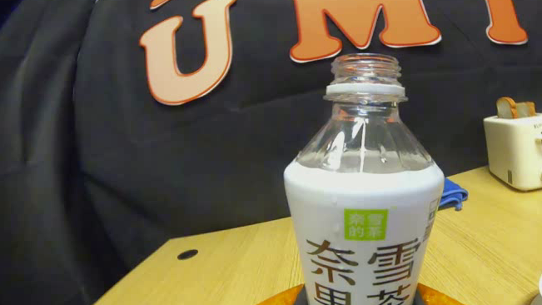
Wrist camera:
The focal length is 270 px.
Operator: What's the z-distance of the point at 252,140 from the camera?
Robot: About 0.634 m
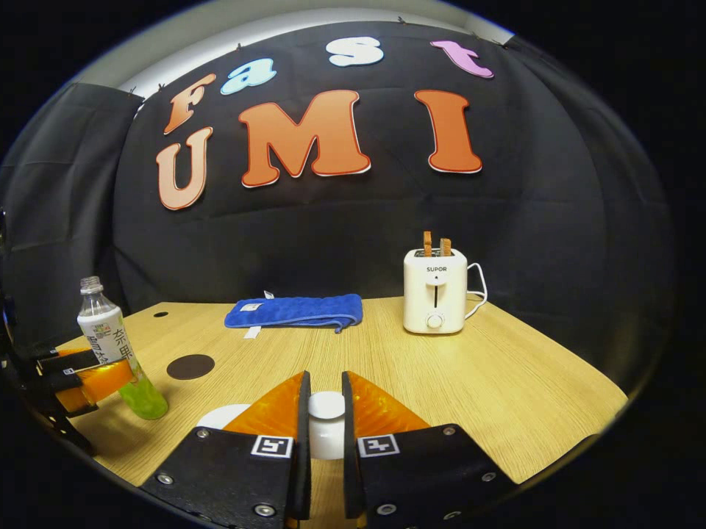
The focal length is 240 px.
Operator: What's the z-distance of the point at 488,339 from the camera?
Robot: About 0.361 m
